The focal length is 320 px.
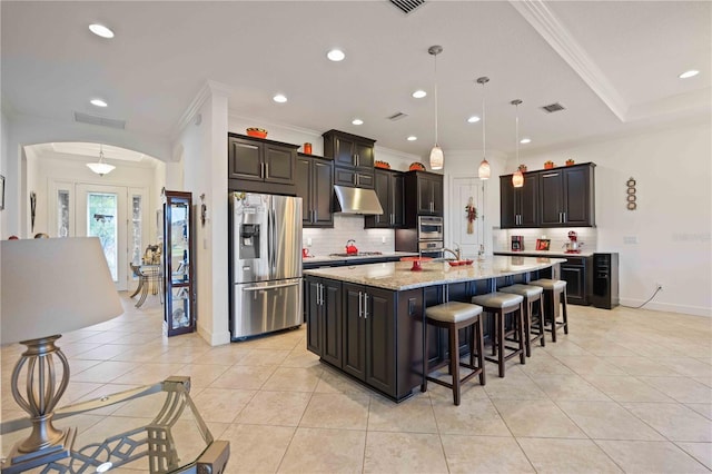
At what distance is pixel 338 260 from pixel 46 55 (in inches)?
150

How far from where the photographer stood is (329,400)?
7.95 feet

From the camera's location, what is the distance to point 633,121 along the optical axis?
492cm

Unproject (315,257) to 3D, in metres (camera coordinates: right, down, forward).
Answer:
(-0.65, 0.33, 5.11)

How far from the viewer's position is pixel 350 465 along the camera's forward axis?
1737 mm

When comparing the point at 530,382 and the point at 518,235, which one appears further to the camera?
the point at 518,235

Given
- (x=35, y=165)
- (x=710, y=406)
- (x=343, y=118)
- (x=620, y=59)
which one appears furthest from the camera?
(x=35, y=165)

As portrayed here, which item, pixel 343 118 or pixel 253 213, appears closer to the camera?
pixel 253 213

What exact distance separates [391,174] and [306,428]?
16.0 ft

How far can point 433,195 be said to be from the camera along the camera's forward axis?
251 inches

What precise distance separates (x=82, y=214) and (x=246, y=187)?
211 inches

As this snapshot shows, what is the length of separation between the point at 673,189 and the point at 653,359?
3.38 meters

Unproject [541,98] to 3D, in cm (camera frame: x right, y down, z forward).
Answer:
(234, -175, 405)

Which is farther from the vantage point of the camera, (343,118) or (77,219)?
(77,219)

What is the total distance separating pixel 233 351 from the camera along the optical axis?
3.48 meters

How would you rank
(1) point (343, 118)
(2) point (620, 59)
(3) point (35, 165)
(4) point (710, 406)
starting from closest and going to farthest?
(4) point (710, 406) → (2) point (620, 59) → (1) point (343, 118) → (3) point (35, 165)

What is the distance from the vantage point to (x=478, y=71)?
3365 mm

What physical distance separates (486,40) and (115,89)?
158 inches

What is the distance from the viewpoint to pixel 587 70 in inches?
140

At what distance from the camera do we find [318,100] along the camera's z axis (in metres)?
4.06

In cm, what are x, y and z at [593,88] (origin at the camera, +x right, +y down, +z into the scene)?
(281, -176, 379)

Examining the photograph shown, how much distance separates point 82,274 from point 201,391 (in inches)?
81.1

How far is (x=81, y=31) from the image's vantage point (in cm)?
266
